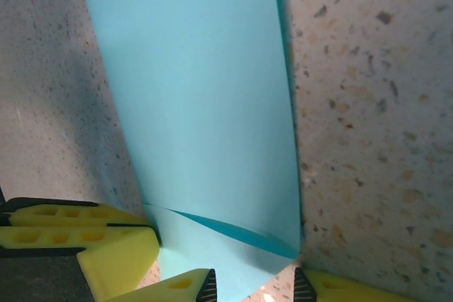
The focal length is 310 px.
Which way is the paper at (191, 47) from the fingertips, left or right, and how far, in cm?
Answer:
left: 2.0 centimetres
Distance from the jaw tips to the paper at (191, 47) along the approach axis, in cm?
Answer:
~3.6 centimetres
